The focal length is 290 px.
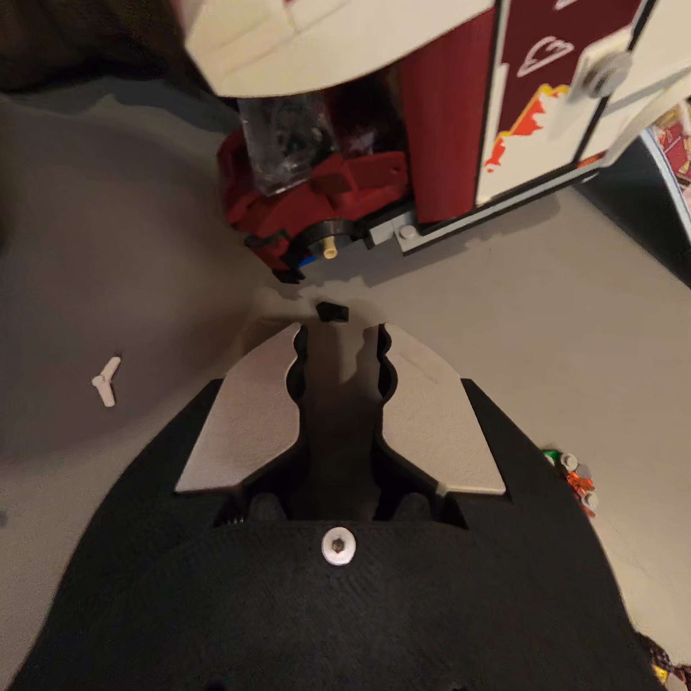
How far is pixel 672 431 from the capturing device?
0.149 meters

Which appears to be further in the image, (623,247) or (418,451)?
(623,247)

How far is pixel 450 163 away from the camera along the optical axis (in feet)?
0.249

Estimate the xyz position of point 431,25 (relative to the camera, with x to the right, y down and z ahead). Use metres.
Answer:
(0.014, -0.054, 0.049)

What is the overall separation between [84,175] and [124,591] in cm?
22.0

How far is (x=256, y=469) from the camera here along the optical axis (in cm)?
6.6

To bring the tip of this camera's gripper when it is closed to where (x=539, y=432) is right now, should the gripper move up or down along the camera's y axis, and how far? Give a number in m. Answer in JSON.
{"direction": "down", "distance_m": 0.053}

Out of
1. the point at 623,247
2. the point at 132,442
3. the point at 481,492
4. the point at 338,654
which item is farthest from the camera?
the point at 623,247

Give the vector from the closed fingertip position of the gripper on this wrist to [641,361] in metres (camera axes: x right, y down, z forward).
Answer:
(0.161, 0.017, 0.013)

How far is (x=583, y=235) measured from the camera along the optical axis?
17.3 cm

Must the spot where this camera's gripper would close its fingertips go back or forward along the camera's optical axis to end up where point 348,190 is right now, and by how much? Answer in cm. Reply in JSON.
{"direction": "back", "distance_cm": 6.6}

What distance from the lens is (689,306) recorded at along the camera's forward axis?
0.165m

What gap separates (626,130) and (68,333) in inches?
9.30

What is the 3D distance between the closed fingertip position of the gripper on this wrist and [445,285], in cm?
6.5

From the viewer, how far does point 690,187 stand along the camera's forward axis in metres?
0.149

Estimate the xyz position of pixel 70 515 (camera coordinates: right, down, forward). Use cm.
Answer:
(-12.3, 7.6, 13.0)

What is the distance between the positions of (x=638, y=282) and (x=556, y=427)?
102 mm

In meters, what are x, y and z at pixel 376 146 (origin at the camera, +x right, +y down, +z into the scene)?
(0.009, -0.056, 0.082)

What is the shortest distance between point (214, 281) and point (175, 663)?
151mm

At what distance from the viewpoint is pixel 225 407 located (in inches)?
3.25

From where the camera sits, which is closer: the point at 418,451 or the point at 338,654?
the point at 338,654

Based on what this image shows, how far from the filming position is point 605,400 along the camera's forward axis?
0.152 meters

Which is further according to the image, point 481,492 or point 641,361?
point 641,361

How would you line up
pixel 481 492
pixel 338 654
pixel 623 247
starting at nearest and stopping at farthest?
pixel 338 654, pixel 481 492, pixel 623 247

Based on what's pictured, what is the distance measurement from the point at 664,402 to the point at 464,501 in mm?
170

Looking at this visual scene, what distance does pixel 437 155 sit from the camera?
0.073 meters

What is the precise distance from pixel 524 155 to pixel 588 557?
0.095m
